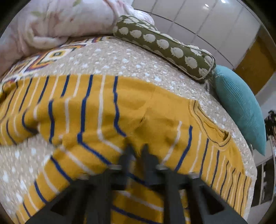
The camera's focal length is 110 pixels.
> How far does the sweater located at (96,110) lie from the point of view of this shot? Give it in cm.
12.1 centimetres
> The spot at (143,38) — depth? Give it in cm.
28.4 centimetres
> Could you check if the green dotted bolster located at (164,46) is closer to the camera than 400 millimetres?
yes
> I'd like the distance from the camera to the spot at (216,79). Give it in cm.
23.8 centimetres
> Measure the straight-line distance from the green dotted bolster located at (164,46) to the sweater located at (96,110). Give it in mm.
296 millimetres
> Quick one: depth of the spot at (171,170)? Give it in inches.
2.8 inches
